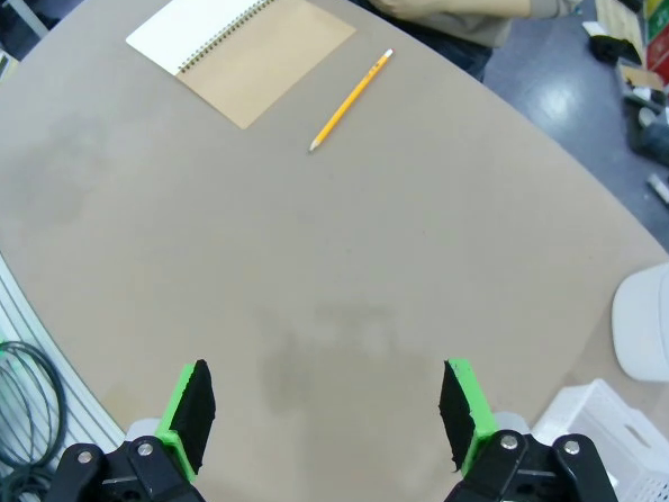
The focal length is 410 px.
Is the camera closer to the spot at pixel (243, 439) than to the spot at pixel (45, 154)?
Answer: yes
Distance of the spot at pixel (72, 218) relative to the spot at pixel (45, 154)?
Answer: 12.9 cm
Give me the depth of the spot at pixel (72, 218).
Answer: 44.8 cm
